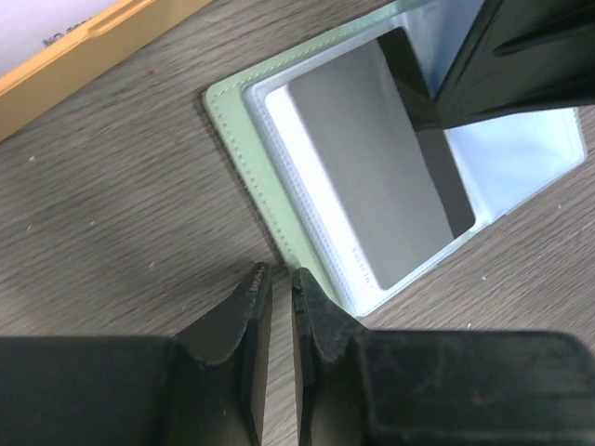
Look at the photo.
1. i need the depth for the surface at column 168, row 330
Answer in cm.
It's about 14.1 centimeters away.
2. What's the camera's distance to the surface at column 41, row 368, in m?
The surface at column 41, row 368 sits about 0.032 meters away.
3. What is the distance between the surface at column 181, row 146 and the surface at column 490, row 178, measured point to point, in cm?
Just about 13.1 centimeters.
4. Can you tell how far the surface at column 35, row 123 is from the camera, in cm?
Roughly 11.9 centimeters.
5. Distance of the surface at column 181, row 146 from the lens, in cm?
About 13.5 centimeters from the camera.
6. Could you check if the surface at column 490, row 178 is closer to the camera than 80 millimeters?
no
